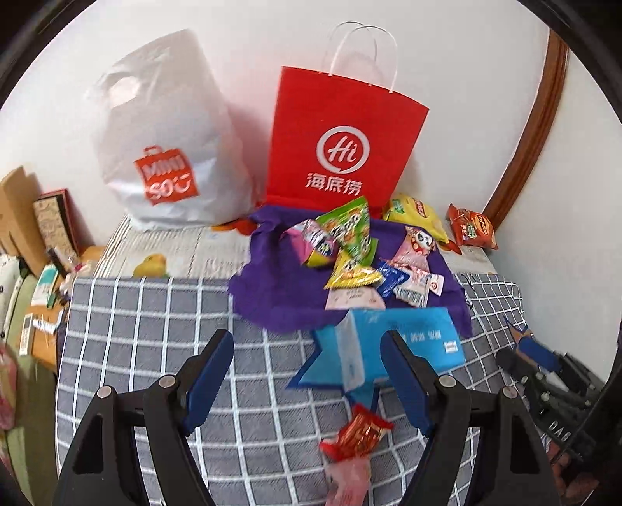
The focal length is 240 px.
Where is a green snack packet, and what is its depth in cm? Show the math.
Location: (346, 222)
Edges: (339, 207), (365, 260)
Size in the image = √((365 - 339)² + (260 - 207)²) = 59 px
Real size ≈ 7.7 cm
Depth = focal length × real size / size in the image = 240 × 7.7 / 59 = 31.3 cm
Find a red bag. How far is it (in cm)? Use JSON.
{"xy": [344, 136], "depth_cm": 32.2}
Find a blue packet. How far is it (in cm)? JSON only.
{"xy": [393, 276], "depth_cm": 35.6}
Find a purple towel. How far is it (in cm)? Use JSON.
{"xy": [277, 294], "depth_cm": 28.4}
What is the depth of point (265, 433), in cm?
20.5
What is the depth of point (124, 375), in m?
0.199
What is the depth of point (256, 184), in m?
0.458
